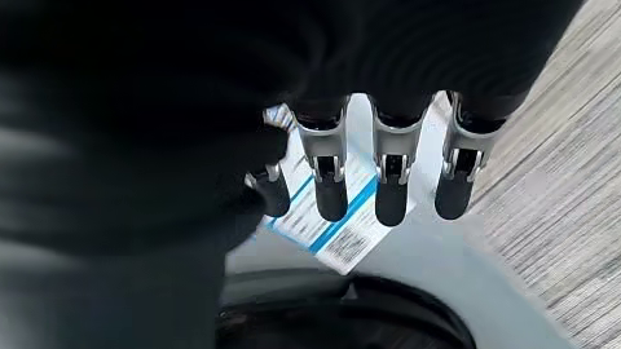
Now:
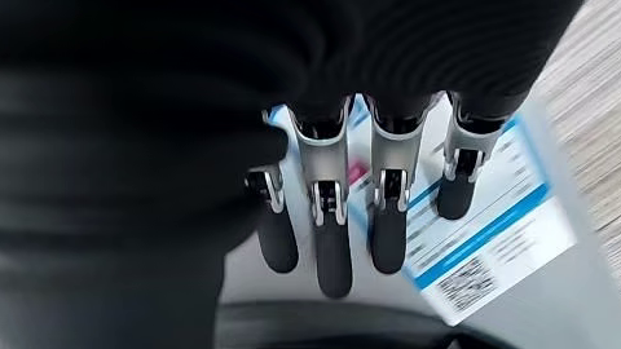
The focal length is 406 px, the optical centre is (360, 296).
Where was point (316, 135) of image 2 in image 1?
on the gripper
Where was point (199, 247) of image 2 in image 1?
on the gripper
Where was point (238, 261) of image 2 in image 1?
hidden
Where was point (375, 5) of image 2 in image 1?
on the gripper
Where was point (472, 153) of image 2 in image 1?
on the gripper
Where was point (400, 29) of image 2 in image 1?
on the gripper
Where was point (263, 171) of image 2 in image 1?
on the gripper
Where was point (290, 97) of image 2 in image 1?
on the gripper
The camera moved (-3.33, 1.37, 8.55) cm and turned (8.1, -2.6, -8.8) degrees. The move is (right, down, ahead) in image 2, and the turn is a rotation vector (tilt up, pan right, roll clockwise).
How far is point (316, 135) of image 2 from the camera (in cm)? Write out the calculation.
Match in image 1: it moves with the camera, so can't triangulate
Depth by eye ≈ 12.0 cm
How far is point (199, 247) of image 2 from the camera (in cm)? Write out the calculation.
Match in image 1: it moves with the camera, so can't triangulate
Depth by eye ≈ 5.9 cm
